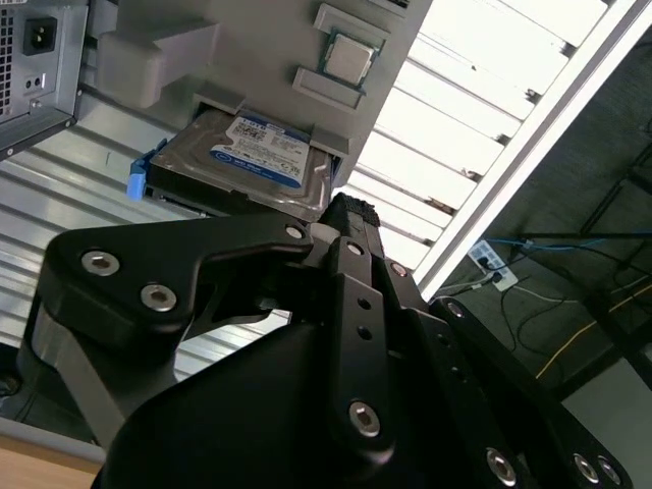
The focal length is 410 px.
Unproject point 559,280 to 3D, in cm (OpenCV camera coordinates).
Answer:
(82.4, 13.3, 140.2)

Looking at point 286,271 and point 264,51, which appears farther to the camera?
point 264,51

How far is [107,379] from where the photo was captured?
0.07m

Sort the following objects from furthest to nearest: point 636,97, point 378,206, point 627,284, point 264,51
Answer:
point 627,284 > point 636,97 > point 378,206 > point 264,51

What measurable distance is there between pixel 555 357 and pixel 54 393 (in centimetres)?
187.2

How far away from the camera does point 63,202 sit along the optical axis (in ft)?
1.33

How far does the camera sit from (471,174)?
1.229 feet

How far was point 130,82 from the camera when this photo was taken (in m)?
0.20

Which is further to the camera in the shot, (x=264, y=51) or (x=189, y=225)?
(x=264, y=51)

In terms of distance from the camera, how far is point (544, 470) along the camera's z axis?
0.08 m

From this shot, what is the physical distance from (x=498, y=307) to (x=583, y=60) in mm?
1331

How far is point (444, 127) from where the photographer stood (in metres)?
0.35

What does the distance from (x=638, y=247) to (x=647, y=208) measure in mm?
142

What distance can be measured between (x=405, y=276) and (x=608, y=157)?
4.496 ft

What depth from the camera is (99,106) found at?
35.3cm

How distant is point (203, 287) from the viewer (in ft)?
0.31

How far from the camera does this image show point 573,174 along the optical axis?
1.23 metres

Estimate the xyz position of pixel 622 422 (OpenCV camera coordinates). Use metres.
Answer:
(1.092, 0.657, 1.459)

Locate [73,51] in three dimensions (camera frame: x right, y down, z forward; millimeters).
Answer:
(-200, -153, 319)

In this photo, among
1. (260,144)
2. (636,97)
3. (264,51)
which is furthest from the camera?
(636,97)

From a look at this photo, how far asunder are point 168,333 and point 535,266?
4.975ft

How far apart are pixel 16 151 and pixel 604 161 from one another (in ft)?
4.62

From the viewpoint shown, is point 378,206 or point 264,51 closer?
point 264,51
